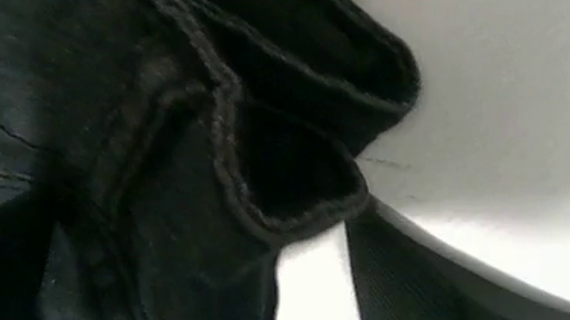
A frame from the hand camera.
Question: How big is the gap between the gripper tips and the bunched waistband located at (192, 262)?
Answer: Approximately 4.0 cm.

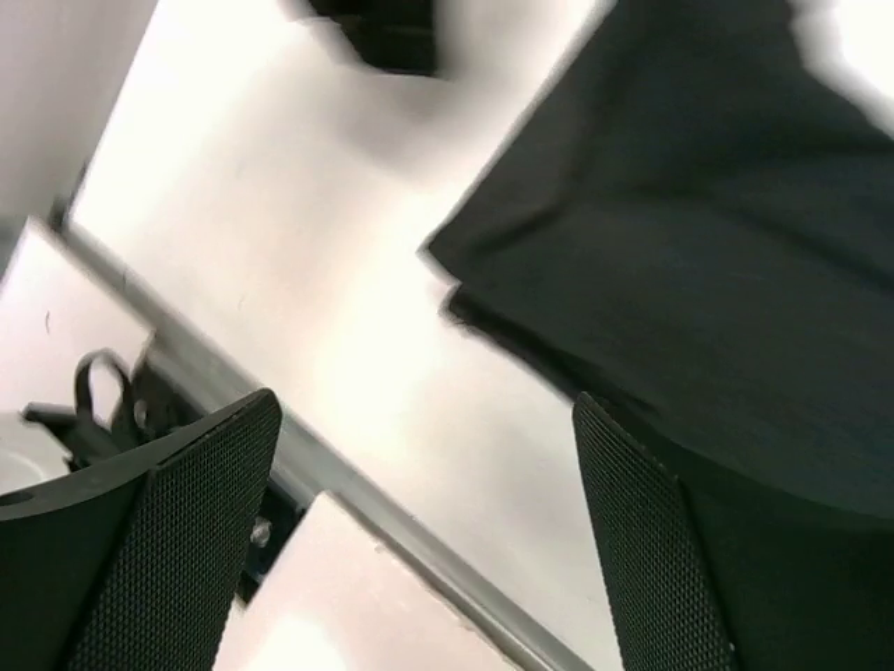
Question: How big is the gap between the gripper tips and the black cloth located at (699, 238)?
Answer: Approximately 21.7 cm.

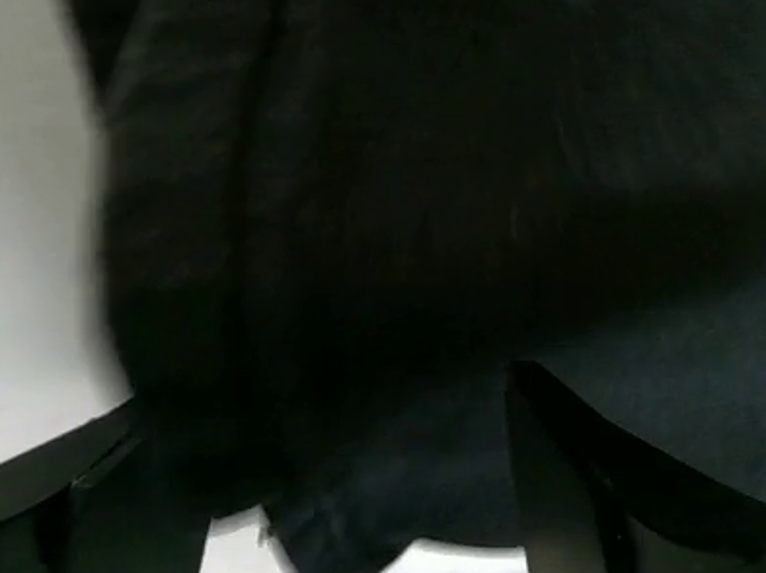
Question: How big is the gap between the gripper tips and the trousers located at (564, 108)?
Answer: Approximately 6.5 cm.

